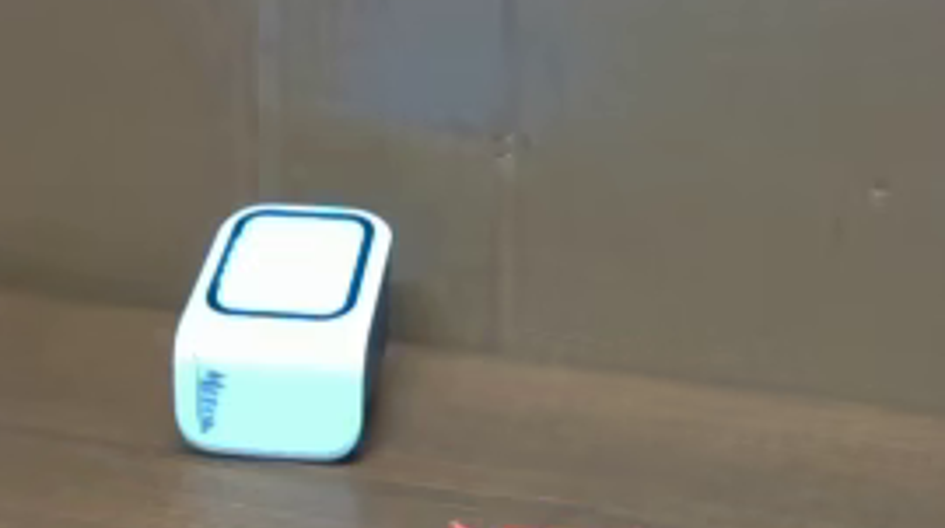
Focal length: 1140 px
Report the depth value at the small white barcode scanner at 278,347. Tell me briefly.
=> Somewhere near 52.0 centimeters.
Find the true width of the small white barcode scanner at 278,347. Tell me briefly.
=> Best guess: 9.4 centimeters.
